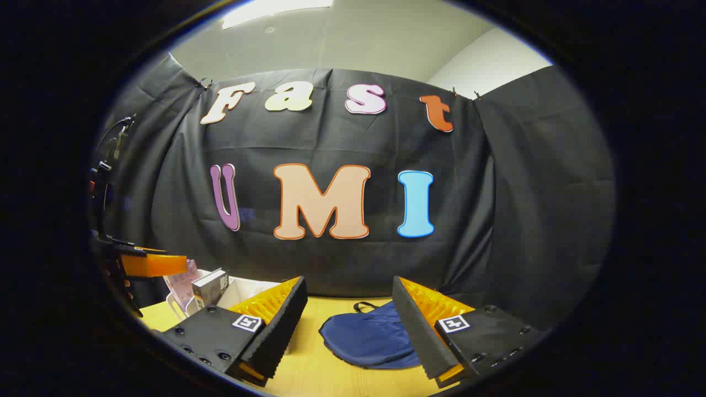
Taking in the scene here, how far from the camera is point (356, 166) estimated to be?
0.655 meters

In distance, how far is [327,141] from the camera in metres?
0.661

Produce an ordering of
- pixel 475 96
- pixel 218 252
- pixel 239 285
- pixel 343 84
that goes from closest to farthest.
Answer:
pixel 239 285 → pixel 218 252 → pixel 343 84 → pixel 475 96

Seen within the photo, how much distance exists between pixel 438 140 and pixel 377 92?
40.8 centimetres

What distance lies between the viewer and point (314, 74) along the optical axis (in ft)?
2.232

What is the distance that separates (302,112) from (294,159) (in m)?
0.265

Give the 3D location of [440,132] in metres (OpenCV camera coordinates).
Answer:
(0.448, -0.413, 0.765)

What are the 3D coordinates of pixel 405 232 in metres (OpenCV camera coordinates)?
(0.208, 0.138, 0.689)

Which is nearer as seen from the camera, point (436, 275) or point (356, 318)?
point (356, 318)

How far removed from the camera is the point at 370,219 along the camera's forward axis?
667 mm

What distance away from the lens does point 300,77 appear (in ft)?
2.235

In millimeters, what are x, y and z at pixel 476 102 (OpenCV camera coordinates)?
(870, -812, 819)

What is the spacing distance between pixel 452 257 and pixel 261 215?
876mm

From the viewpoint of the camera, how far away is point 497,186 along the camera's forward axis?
2.472 feet

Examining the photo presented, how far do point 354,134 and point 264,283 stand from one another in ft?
2.270

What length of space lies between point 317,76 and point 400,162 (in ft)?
2.224

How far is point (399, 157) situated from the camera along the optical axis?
2.335 feet

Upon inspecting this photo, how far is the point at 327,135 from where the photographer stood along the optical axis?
0.664 metres

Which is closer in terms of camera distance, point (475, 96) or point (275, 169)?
point (275, 169)

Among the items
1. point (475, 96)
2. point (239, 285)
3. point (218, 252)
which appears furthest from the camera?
point (475, 96)

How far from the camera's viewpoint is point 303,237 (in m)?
0.634

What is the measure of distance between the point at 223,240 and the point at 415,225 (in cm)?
83.7

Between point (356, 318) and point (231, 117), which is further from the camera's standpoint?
point (231, 117)
